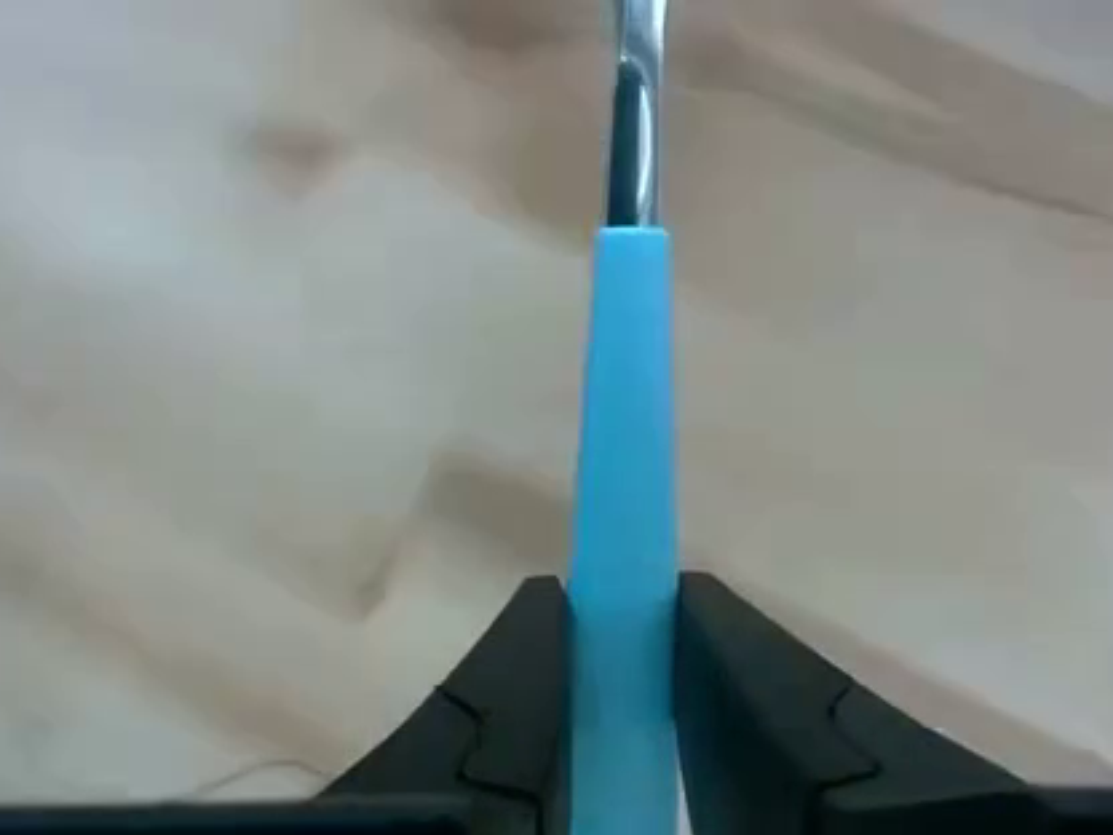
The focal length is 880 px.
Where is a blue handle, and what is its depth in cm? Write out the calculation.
Position in the image: (624, 477)
Edge pixels: (571, 595), (672, 595)
Span in the image = 672 - 571 = 101 px
Actual span ≈ 1.1 cm
Distance = focal length · actual span / span in the image = 880 · 1.1 / 101 = 9.6 cm
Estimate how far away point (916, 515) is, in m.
0.158
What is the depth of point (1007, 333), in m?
0.149
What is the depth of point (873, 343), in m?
0.155
